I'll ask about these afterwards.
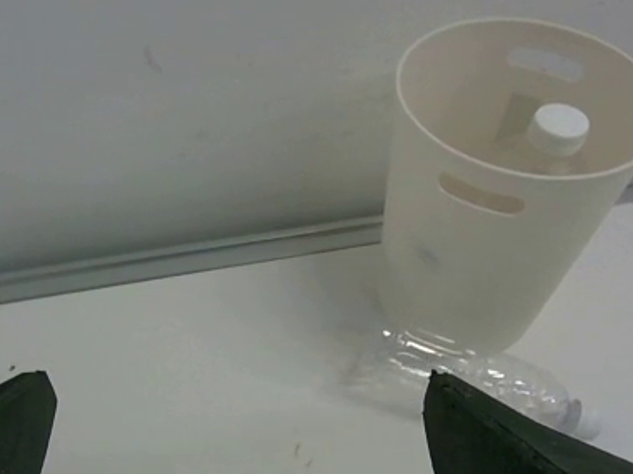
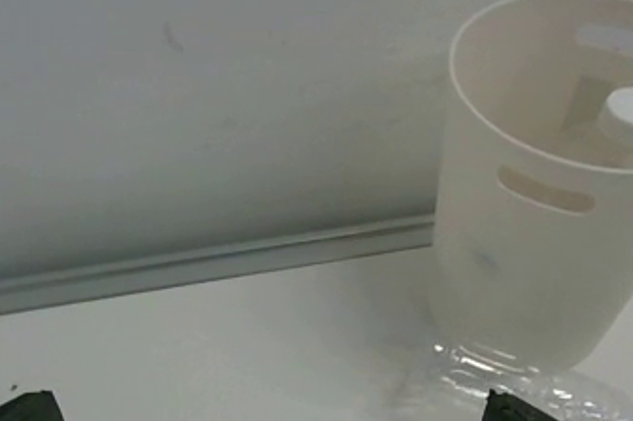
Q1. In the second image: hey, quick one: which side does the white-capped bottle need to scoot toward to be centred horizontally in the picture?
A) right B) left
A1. B) left

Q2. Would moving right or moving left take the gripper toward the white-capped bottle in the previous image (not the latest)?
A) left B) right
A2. B) right

